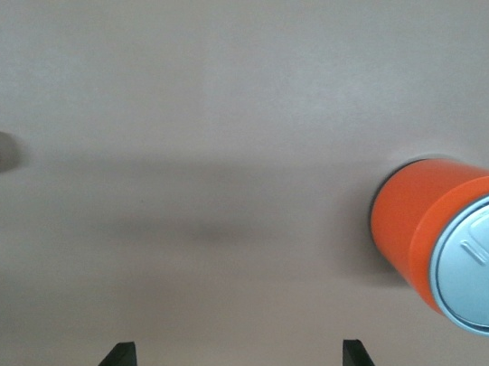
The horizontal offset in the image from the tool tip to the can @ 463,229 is 21 centimeters right.
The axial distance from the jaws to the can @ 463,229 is 19 centimeters.
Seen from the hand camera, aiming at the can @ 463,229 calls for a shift up.
